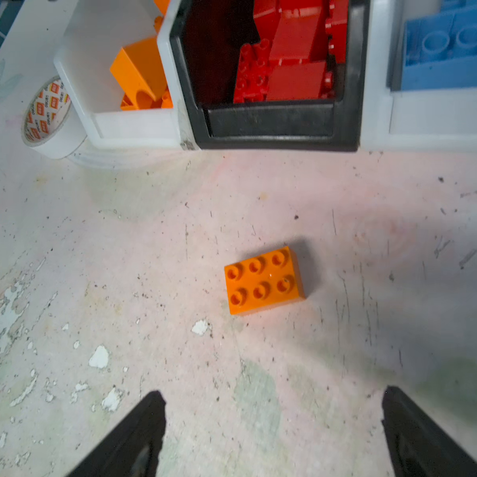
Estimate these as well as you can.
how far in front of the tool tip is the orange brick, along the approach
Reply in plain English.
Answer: The orange brick lies ahead of the gripper tips, along the gripper axis, by 8.3 cm.
